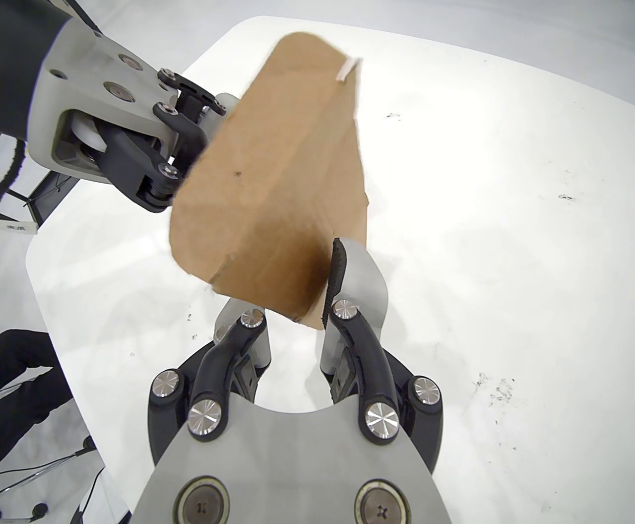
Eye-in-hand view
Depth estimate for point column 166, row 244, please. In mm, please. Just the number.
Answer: 282
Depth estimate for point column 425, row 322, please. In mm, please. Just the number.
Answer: 181
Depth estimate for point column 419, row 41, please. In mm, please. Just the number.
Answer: 284
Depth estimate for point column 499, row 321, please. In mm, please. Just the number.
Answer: 166
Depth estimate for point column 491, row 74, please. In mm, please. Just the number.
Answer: 238
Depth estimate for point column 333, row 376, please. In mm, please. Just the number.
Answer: 92
